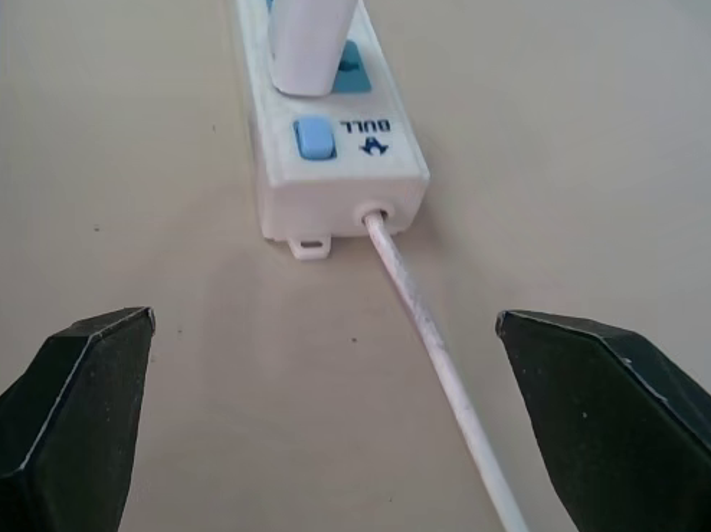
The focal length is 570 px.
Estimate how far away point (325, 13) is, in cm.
17.8
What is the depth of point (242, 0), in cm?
23.5
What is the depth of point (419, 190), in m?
0.196
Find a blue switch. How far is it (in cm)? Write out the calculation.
Pixel: (315, 143)
Opposite edges: (295, 138), (333, 138)
Apparent size = 333 - 295 = 38 px
True size ~ 1.2 cm
Depth = focal length * true size / apparent size = 570 * 1.2 / 38 = 18.0 cm
